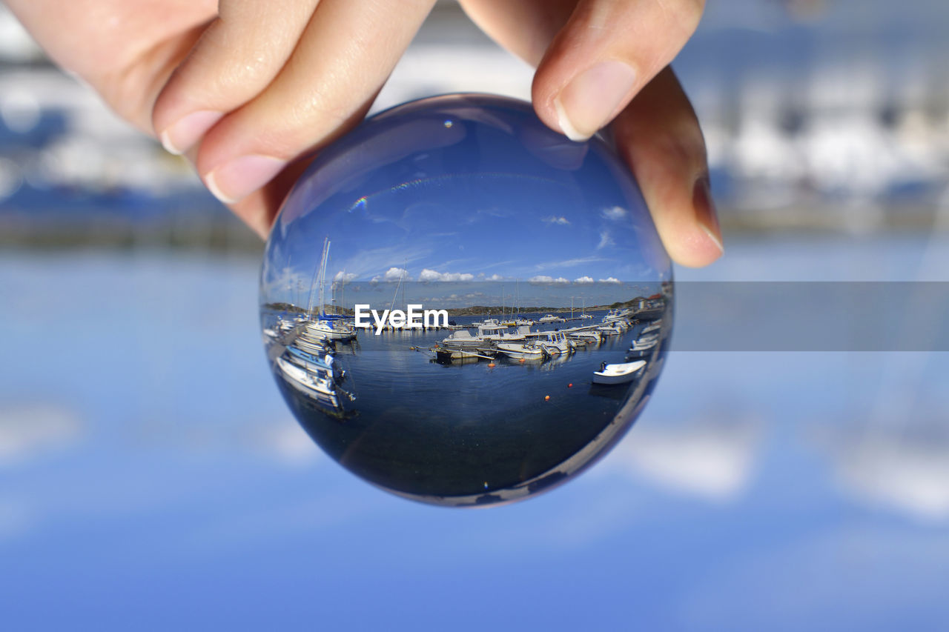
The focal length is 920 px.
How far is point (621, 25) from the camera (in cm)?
15.0
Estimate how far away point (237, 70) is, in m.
0.163
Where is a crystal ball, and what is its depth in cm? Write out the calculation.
Location: (465, 301)
Edges: (280, 216), (653, 387)
Size in pixels = √((653 - 280)² + (387 - 216)²) = 410 px
Actual size ≈ 7.0 cm
Distance = focal length · actual size / size in pixels = 920 · 7.0 / 410 = 15.7 cm
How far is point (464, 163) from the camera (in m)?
0.158
